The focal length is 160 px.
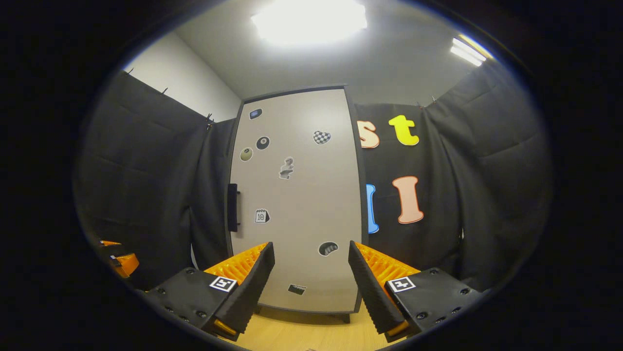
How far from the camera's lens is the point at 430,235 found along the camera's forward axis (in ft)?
2.137

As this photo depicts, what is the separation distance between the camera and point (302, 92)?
44.2cm

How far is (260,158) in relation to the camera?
394mm

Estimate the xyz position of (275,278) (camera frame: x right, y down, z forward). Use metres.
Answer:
(-0.092, 0.277, 0.302)

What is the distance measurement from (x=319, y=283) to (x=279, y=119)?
19.95 inches

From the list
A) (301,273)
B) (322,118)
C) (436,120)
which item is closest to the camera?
(301,273)

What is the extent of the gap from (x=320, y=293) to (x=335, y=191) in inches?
11.22

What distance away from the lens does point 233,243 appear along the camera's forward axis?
0.340 metres

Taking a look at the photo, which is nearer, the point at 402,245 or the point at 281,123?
the point at 281,123

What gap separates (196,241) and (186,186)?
0.488m

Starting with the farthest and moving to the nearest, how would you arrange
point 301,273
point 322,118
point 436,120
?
point 436,120 > point 322,118 > point 301,273

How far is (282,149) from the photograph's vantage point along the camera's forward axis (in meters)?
0.391

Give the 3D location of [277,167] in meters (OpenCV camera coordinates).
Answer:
(-0.089, -0.031, 0.379)

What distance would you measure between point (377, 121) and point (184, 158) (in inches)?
61.41

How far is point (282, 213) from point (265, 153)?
0.182 meters

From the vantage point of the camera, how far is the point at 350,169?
349mm

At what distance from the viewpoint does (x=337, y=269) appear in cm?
28.7

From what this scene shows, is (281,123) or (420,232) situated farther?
(420,232)

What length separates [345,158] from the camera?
1.176 ft

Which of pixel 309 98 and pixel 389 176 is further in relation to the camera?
pixel 389 176

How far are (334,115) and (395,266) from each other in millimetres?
415

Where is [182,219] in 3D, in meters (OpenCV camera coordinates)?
(-1.015, 0.355, 0.854)

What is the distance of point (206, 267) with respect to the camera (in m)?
0.812
